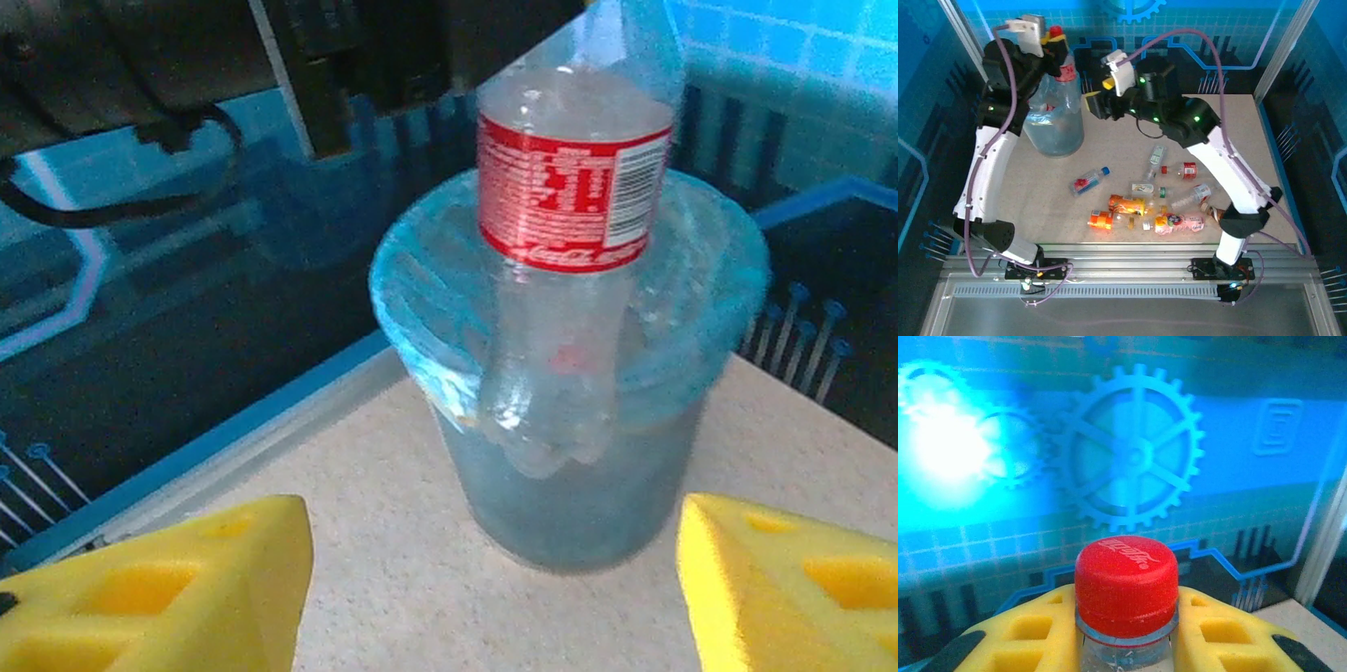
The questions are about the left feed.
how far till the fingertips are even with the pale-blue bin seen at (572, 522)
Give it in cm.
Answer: 29.3 cm
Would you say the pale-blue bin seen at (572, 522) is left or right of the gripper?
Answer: right
